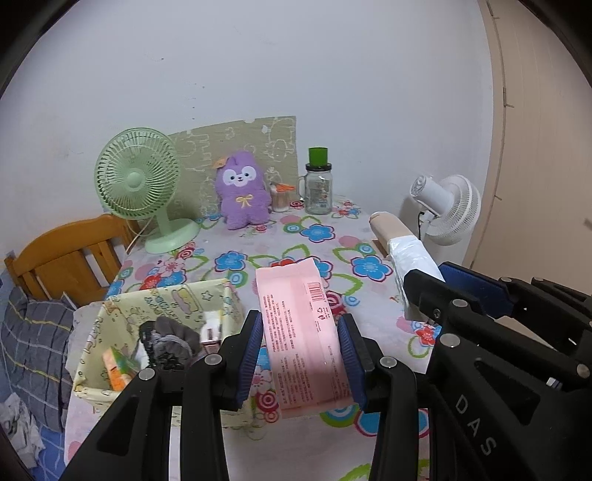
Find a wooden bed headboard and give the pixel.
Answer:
(66, 252)

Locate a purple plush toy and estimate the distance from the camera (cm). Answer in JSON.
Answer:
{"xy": [244, 192], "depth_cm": 57.1}

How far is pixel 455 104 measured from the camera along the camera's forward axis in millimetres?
656

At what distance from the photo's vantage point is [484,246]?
0.994 m

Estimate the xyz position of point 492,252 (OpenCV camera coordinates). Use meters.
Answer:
(1.098, -0.035, 0.941)

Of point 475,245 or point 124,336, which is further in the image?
point 475,245

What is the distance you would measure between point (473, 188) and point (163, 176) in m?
0.946

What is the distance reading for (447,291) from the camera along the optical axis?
89 millimetres

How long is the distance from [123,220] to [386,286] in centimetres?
75.5

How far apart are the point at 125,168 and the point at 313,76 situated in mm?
583

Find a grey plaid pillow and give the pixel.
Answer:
[34,332]

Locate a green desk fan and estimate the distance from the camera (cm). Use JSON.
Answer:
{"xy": [136, 182], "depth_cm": 37.2}

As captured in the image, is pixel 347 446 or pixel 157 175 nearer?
pixel 347 446

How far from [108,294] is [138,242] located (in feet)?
0.795

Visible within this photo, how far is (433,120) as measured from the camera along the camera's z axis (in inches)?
27.16

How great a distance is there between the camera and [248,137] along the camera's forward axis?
60.2 cm

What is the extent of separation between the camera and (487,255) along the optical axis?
3.218 feet

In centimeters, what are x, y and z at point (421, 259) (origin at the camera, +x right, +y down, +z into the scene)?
(7.9, 0.1, 13.2)

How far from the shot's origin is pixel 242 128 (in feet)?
1.903

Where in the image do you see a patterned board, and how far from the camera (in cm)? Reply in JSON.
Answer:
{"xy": [239, 145], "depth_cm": 60.7}

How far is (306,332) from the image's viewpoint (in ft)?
0.382

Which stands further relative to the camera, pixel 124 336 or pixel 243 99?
pixel 243 99

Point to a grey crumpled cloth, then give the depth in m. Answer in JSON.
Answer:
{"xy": [166, 340], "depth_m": 0.198}
